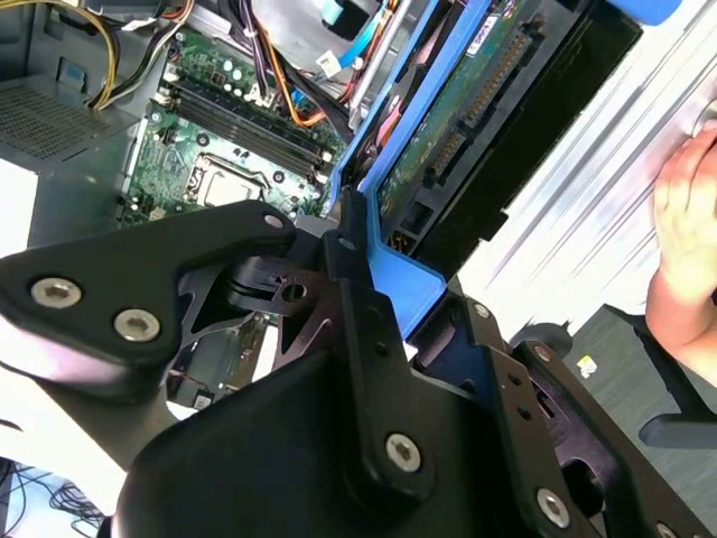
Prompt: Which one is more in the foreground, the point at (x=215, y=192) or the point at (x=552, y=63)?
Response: The point at (x=552, y=63).

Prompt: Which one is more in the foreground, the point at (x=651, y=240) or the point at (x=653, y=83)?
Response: The point at (x=653, y=83).

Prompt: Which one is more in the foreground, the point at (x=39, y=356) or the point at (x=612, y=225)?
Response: The point at (x=39, y=356).

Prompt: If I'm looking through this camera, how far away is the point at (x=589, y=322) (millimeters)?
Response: 1552 mm.

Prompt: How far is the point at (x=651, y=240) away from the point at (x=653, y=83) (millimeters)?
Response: 163 mm.

